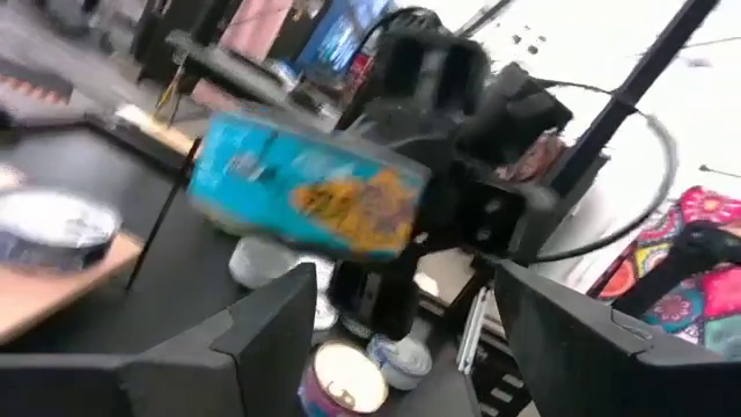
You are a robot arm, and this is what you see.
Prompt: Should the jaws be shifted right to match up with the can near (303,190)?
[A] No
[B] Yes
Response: A

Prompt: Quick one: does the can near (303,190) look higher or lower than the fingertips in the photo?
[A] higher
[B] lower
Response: A

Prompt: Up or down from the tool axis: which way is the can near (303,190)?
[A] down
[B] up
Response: B

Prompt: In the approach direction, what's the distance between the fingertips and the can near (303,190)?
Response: 1.3 cm

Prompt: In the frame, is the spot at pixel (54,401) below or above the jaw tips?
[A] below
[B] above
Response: A

